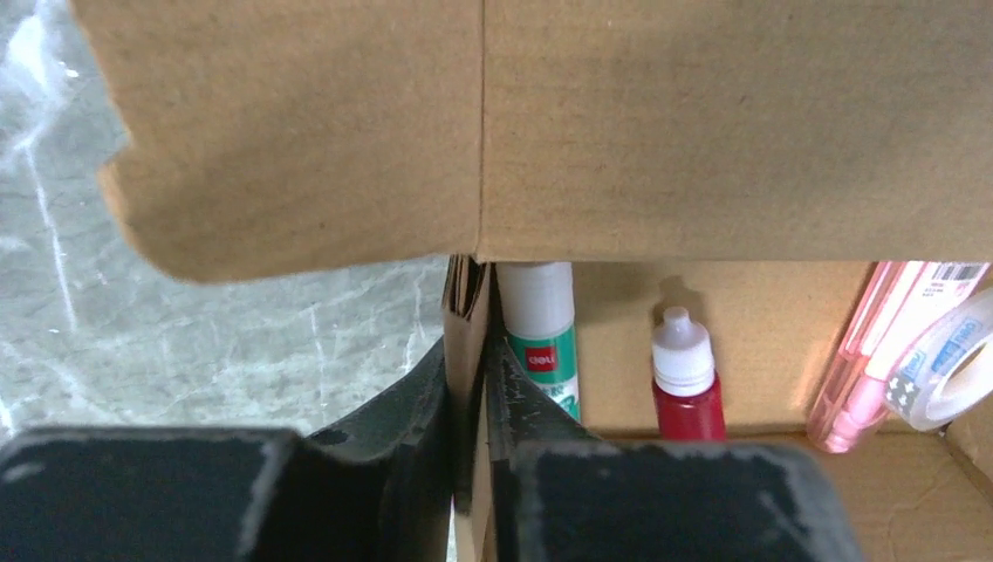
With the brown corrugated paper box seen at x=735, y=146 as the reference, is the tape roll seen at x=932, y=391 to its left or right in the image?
Right.
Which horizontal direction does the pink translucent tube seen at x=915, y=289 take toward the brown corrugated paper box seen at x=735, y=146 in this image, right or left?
Left.
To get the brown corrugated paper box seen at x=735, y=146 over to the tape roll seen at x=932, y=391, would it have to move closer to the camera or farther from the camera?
Farther.
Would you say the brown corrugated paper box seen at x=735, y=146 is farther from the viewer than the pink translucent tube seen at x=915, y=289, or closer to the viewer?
Closer.
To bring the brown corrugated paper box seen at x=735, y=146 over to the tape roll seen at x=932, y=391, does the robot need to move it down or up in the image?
Down.
